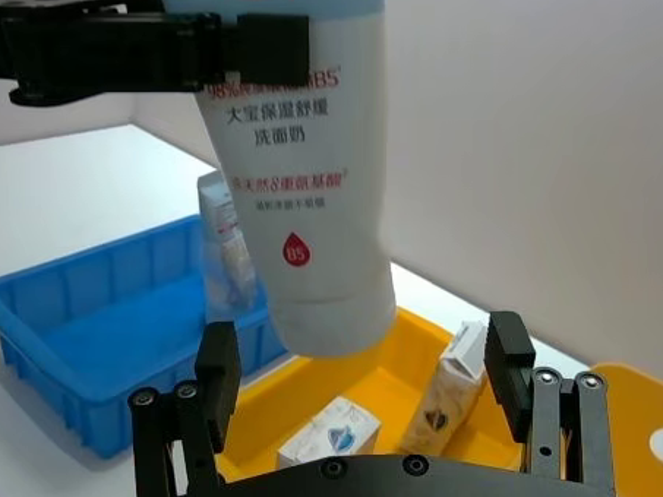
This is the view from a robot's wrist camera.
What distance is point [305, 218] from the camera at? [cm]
18 centimetres.
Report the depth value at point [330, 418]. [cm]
34 centimetres.
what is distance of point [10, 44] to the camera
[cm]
15 centimetres.
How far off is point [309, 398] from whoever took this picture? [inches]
18 inches.
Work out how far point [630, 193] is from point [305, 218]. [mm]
408 millimetres.
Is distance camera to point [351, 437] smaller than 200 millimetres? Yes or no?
No.
